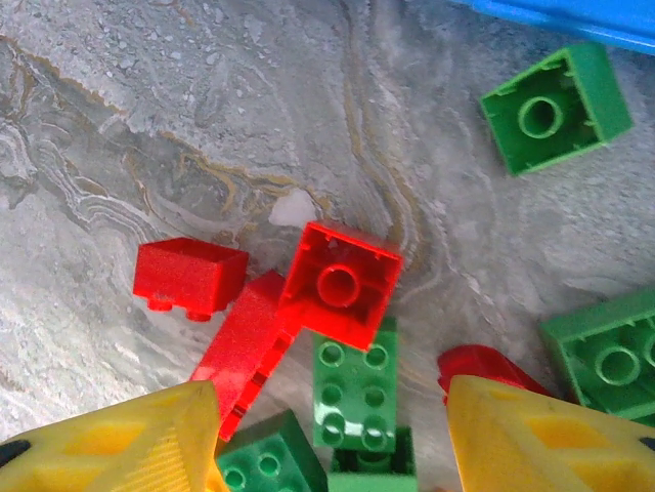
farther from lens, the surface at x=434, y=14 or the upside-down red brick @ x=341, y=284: the surface at x=434, y=14
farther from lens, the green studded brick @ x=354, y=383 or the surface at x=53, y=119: the surface at x=53, y=119
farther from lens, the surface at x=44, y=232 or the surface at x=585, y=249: the surface at x=44, y=232
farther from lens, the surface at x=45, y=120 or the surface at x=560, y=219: the surface at x=45, y=120
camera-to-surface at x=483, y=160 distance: 15.3 centimeters
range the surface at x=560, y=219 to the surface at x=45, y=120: 22.2 centimeters
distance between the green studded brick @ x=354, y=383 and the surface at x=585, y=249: 10.2 centimeters
